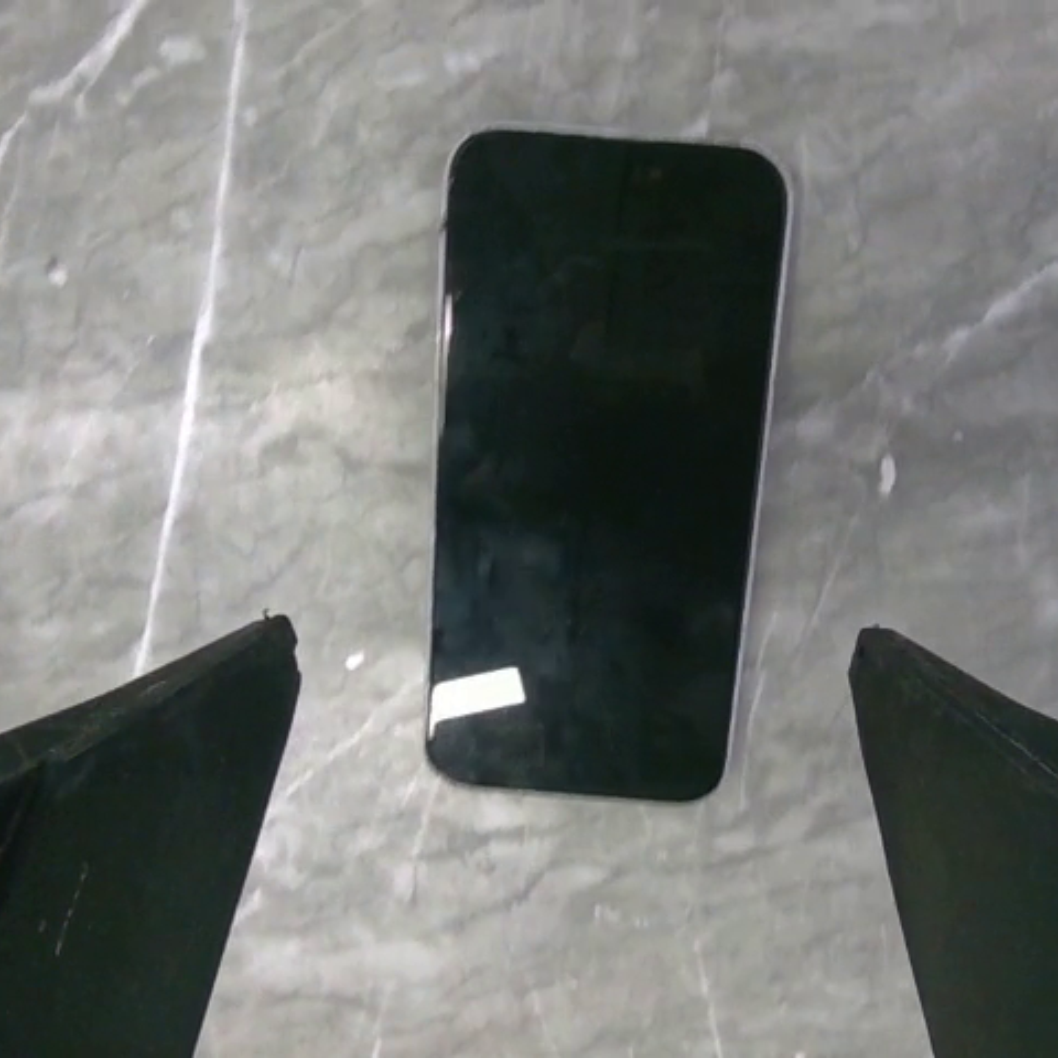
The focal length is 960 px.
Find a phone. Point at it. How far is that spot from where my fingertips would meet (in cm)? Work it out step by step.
Where the fingertips would meet: pixel (568, 645), depth ≈ 14.9 cm
Phone: pixel (618, 236), depth ≈ 19.6 cm
Forward = object depth - fingertip depth = 19.6 - 14.9 = 4.7 cm
Right of the fingertips ≈ 0.8 cm
Down from the fingertips ≈ -7.8 cm
Distance = √(forward² + right² + down²) = √(4.7² + 0.8² + (-7.8)²) = 9.1 cm
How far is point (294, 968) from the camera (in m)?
0.24
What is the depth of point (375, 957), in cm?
24.0
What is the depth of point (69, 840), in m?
0.09
